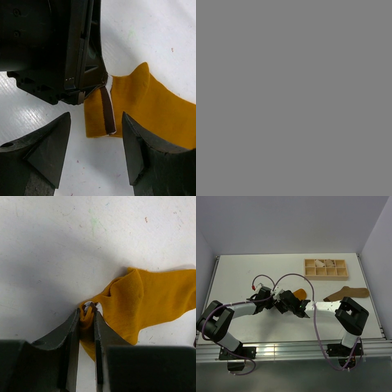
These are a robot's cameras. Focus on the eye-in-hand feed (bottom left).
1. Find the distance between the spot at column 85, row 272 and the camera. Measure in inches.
That's 5.8 inches.
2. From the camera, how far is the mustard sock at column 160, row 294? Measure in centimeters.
Roughly 21.5 centimeters.
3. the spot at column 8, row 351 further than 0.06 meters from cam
Nope
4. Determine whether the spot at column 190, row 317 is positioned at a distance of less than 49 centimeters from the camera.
Yep
